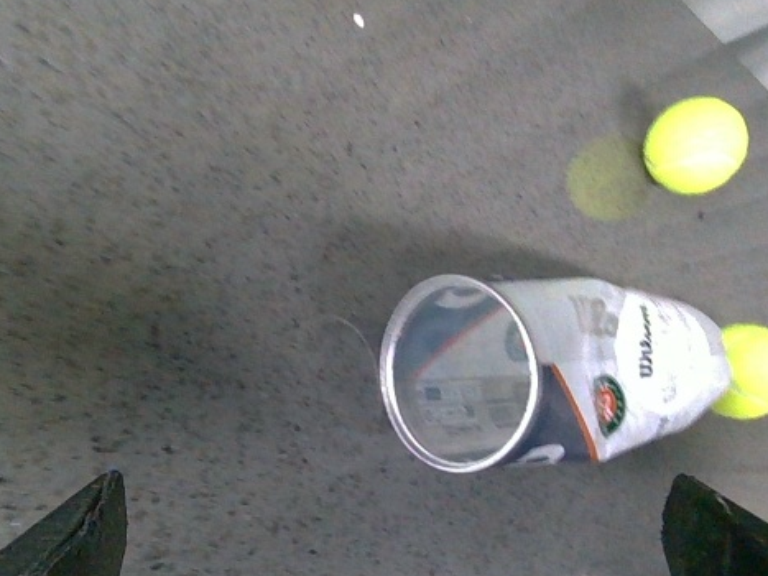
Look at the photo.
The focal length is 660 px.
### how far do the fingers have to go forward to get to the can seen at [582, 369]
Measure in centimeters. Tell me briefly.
That'd be 14.2 centimeters.

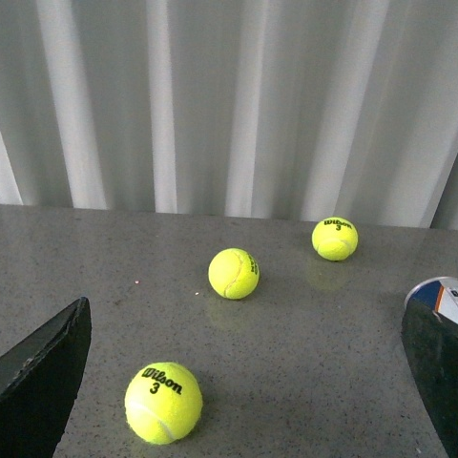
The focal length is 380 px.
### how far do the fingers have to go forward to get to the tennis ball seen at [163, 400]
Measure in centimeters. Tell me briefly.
That'd be 12.6 centimeters.

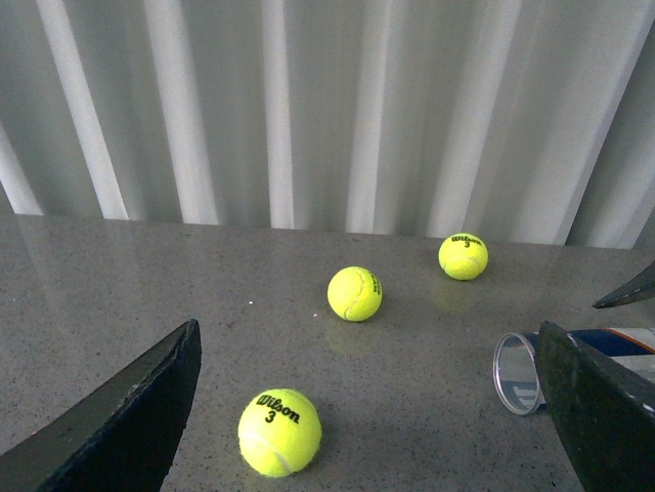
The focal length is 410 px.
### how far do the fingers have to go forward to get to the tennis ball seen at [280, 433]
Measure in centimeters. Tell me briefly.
That'd be 12.4 centimeters.

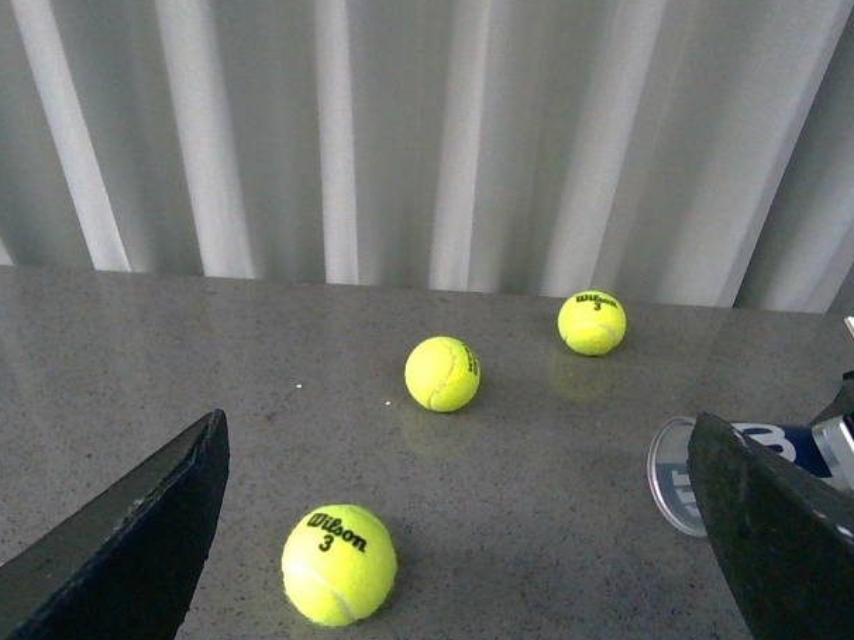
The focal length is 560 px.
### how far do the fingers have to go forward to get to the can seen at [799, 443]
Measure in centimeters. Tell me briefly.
That'd be 15.8 centimeters.

